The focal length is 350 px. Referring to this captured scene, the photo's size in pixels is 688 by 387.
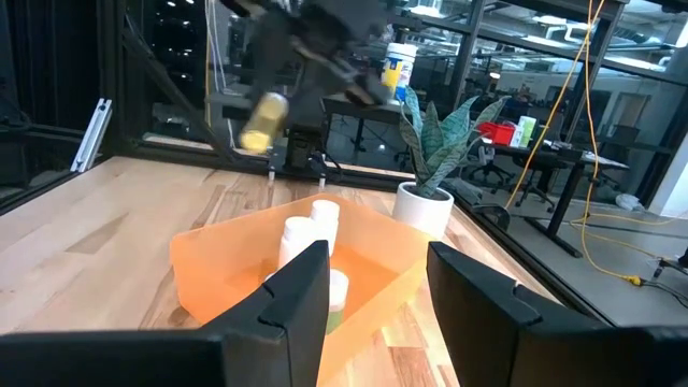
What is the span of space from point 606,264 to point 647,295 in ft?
1.13

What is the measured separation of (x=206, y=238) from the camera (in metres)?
0.35

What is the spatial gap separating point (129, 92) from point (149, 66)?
0.07 meters

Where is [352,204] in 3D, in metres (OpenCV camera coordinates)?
(0.004, 0.015, 0.488)

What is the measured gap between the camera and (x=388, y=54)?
125.8cm

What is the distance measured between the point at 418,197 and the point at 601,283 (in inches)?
94.49

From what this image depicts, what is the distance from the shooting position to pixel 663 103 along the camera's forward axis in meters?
3.58

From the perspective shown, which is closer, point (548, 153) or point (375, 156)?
point (548, 153)

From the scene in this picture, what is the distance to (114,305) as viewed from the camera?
315 millimetres

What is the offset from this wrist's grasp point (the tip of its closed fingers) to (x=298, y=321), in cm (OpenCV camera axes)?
(-2.0, 0.6, -4.3)

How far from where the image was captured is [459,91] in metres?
3.42

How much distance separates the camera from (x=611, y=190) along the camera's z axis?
3806mm

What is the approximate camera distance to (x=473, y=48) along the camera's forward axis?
3.42 meters

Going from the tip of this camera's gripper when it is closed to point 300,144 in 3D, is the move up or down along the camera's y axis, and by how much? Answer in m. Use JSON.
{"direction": "up", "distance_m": 0.122}

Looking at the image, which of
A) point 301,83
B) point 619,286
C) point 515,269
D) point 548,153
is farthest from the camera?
point 548,153

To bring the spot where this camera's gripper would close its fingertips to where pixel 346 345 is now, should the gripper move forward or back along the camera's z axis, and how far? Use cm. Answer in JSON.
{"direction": "forward", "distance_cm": 18.0}

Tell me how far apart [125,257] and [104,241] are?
45mm

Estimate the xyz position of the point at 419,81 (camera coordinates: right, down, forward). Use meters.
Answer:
(0.693, -1.107, 3.418)

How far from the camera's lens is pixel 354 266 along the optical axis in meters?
0.46

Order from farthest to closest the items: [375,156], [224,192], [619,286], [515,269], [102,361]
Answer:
[375,156]
[619,286]
[224,192]
[515,269]
[102,361]

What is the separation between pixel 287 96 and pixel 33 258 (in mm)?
312

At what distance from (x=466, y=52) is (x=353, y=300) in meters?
3.50

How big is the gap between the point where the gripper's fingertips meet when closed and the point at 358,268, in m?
0.36

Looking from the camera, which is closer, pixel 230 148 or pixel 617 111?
pixel 230 148

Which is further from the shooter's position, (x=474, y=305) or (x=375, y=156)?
(x=375, y=156)

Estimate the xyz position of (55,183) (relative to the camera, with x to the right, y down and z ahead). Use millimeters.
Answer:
(-439, -16, 514)

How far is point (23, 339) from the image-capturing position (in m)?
0.04
